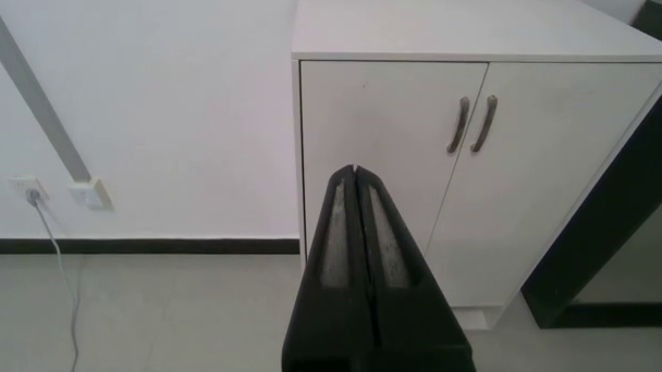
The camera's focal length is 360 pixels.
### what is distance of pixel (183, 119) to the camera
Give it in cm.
About 89.5 centimeters.

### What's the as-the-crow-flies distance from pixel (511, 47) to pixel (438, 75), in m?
About 0.115 meters.

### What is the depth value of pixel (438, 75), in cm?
About 52.2 centimeters.

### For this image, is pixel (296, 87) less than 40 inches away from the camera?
Yes.

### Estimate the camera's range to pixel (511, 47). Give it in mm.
About 525 millimeters.

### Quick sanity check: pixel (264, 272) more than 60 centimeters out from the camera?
Yes.

